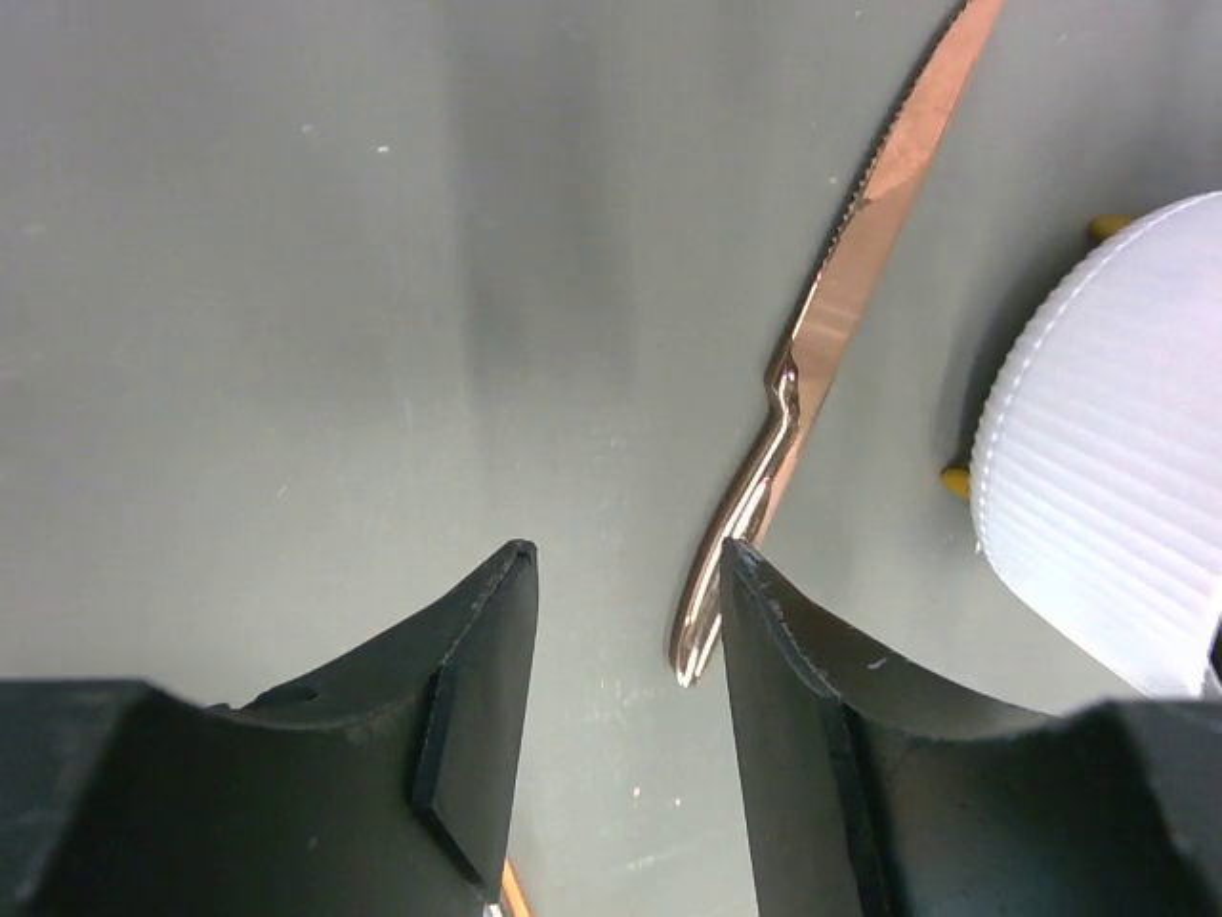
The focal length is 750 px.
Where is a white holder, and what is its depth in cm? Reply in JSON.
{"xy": [1127, 478], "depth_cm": 18.8}
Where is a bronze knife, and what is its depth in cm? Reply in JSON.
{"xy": [841, 325], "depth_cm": 21.0}
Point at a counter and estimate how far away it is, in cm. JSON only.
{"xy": [285, 287], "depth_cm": 15.8}
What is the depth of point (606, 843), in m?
0.28
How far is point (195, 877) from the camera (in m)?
0.04
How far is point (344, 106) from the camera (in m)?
0.15
